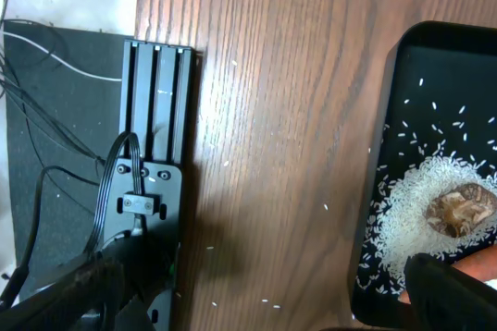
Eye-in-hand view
Estimate the left/right move needed to align the gripper with the black rail at pixel [152, 138]. (in inches) Answer: left: 4.0 inches
Estimate the left/right move needed to align the gripper with the tray at pixel [388, 138]. (in inches) Answer: right: 4.6 inches
Along the gripper's forward direction, how far do the fingertips have left to the black rail at pixel [152, 138] in inches? Answer: 7.1 inches
Robot, how far forward along the gripper's axis is the tray at pixel [388, 138] from your fingertips in inches? Answer: 7.7 inches
